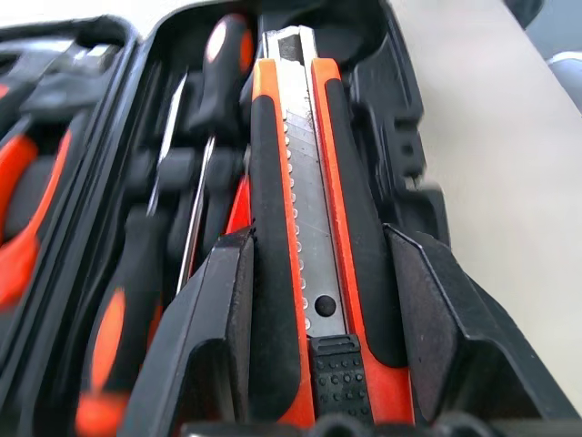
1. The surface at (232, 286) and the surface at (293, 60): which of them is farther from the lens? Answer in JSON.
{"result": "surface at (293, 60)"}
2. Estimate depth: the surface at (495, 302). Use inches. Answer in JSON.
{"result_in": 2.5}
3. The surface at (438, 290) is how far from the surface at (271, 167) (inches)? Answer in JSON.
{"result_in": 2.2}
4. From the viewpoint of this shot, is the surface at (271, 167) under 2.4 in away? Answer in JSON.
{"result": false}
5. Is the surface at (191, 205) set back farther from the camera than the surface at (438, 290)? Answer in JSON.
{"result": true}
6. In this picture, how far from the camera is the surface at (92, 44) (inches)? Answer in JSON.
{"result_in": 8.9}
